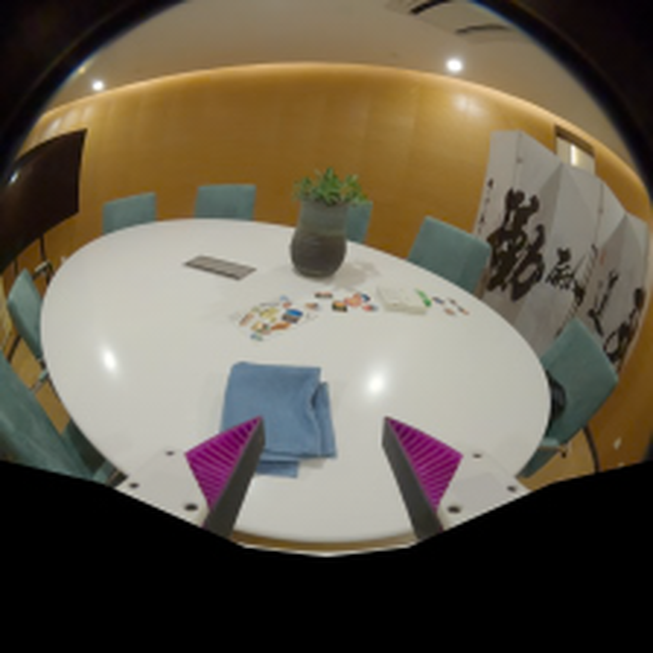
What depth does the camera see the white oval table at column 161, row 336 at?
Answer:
54.7cm or so.
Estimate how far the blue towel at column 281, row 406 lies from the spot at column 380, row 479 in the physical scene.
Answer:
Roughly 21.2cm.
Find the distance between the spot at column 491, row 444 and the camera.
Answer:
About 41.8cm from the camera.
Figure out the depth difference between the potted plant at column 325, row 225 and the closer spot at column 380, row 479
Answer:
Around 44.3cm, I think.
